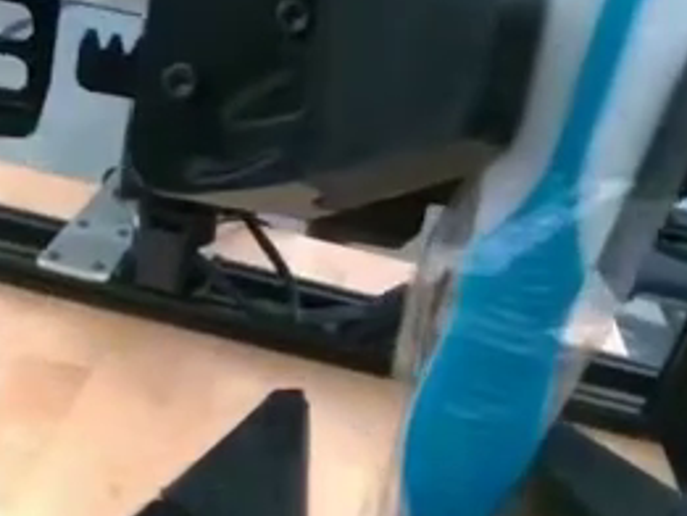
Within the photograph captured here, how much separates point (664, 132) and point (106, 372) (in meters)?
0.480

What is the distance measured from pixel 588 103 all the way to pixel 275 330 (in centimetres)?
50.8

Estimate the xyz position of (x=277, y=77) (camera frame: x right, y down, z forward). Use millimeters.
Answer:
(-10, -26, 124)

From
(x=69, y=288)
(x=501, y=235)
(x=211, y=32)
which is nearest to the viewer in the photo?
(x=501, y=235)

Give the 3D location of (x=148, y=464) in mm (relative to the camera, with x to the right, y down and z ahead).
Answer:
(-105, 111, 452)

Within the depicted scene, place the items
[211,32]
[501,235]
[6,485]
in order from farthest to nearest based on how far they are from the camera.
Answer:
[6,485] → [211,32] → [501,235]

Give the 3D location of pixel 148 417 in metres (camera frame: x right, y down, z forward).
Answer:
(-0.112, 0.091, 0.484)

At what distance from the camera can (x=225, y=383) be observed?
20.78 inches

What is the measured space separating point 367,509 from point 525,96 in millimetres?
420

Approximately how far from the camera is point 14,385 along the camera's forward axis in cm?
48.0

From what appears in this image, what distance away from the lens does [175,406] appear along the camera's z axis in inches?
19.63

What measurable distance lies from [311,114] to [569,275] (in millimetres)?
41

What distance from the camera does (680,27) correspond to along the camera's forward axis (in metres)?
0.065

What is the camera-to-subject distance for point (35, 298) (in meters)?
0.560

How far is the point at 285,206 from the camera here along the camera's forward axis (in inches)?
4.69

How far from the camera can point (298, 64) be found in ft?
0.407

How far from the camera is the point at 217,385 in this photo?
0.526m

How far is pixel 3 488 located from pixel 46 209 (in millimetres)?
295

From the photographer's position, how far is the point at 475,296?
0.072 metres

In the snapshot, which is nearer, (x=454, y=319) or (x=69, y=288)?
(x=454, y=319)

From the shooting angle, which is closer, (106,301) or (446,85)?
(446,85)

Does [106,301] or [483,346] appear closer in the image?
[483,346]
